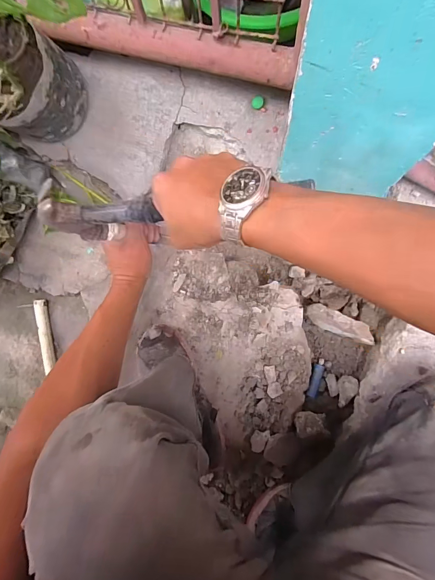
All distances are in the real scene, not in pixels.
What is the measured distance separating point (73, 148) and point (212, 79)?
0.898 feet

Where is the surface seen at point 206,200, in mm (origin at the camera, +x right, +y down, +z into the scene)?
(-10, -78, 296)

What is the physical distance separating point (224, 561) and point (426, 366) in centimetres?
50.3

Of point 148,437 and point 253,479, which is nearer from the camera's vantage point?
point 148,437

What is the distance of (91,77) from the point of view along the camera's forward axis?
587mm

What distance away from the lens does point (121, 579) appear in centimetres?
20.6

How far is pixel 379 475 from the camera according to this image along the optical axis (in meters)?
0.480

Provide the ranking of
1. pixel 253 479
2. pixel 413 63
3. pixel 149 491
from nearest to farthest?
pixel 149 491 → pixel 413 63 → pixel 253 479

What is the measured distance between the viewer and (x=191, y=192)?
0.979ft

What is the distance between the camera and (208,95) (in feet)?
1.882

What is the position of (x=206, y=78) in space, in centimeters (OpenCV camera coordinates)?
(-1.8, -35.5, 57.2)

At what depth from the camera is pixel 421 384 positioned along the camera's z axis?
548 millimetres

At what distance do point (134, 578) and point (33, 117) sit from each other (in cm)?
56.1

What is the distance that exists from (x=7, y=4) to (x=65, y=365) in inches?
13.47

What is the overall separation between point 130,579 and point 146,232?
15.07 inches

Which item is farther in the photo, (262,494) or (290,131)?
(262,494)

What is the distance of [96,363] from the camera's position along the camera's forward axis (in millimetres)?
400

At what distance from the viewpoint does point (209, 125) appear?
1.902 ft

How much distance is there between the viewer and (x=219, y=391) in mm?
674

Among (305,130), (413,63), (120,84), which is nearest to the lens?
(413,63)

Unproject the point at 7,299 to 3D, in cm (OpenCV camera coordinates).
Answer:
(-41.3, 1.9, 66.9)

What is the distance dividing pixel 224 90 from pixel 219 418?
59.5cm
